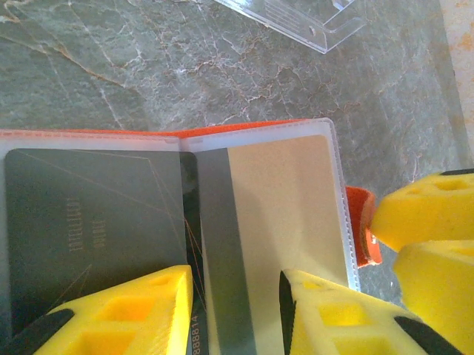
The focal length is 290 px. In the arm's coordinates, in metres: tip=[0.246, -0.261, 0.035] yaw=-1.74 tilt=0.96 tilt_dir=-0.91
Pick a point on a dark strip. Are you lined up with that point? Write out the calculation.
Dark strip: at (219, 223)
Going straight down, the gripper lands at: (226, 284)
Error right in the image ≈ -0.002 m
Error up in the image ≈ 0.020 m
Image right, in the arm's axes = (cos(yaw), sin(yaw)) = (cos(-1.74), sin(-1.74)) = (-0.168, -0.986)
Image up, in the arm's axes = (-sin(yaw), cos(yaw)) = (0.986, -0.168)
Move = error right × image right + error up × image up = -0.002 × (-0.168, -0.986) + 0.020 × (0.986, -0.168) = (0.020, -0.001) m
New position = tip + move = (0.246, -0.261) + (0.020, -0.001) = (0.266, -0.262) m
Distance to move = √(0.020² + (-0.001)²) = 0.02002 m
Lined up (within 0.02 m)? 0.02002 ≥ 0.02, so no
